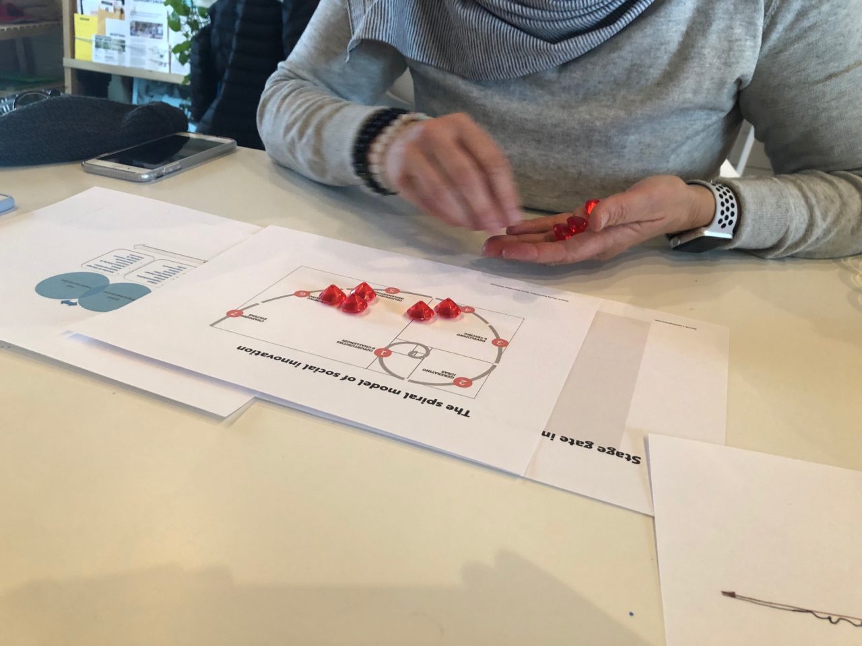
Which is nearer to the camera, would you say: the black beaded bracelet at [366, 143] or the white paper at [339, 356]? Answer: the white paper
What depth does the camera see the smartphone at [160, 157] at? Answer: 29.0 in
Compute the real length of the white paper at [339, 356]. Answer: 11.4 in
